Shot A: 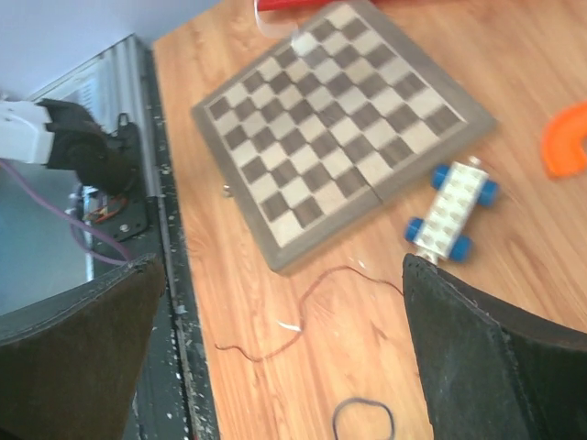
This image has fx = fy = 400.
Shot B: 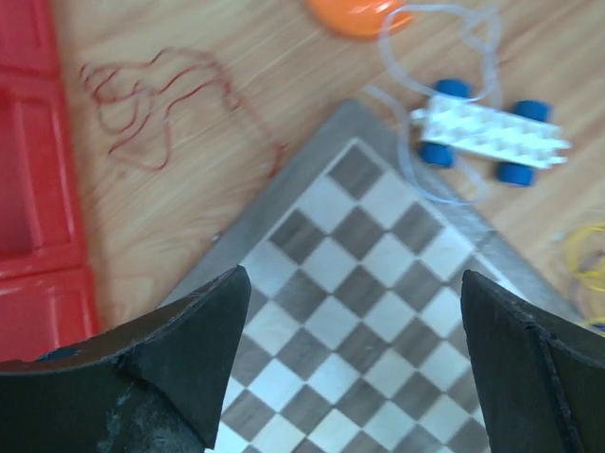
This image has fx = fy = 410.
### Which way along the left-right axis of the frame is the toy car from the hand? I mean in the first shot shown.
Right.

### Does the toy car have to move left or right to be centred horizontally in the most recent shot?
Left.

